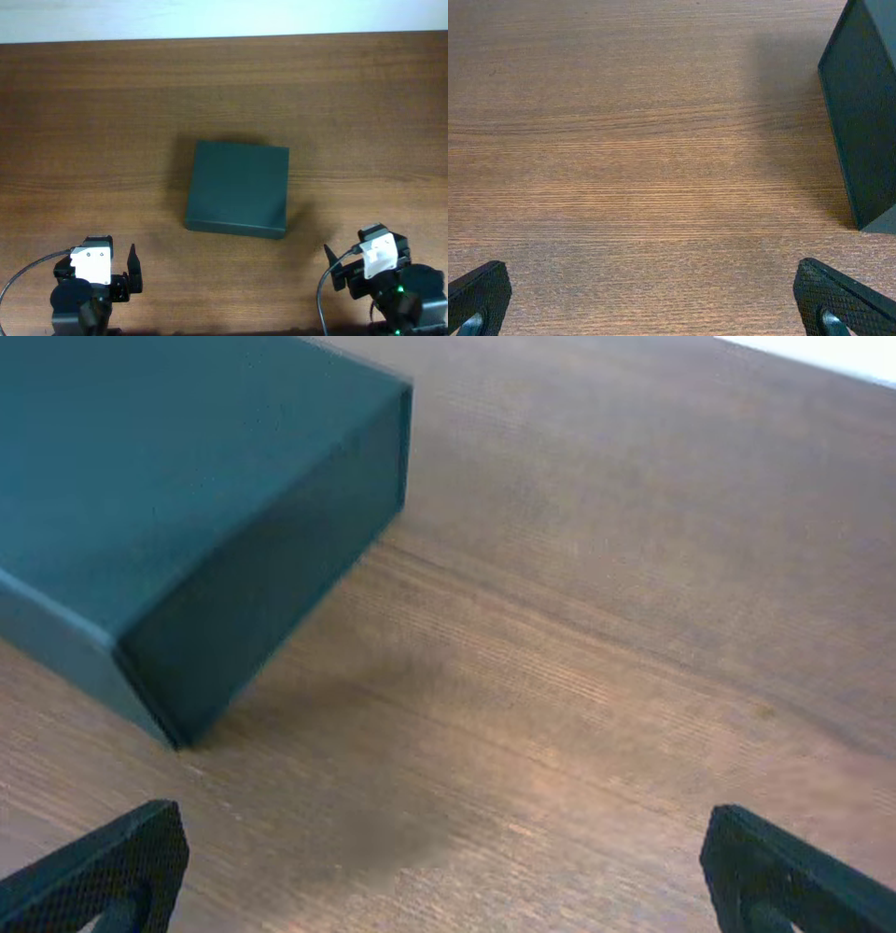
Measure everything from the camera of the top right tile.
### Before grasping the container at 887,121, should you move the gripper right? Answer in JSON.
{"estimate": true}

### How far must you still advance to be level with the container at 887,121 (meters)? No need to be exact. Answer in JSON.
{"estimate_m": 0.12}

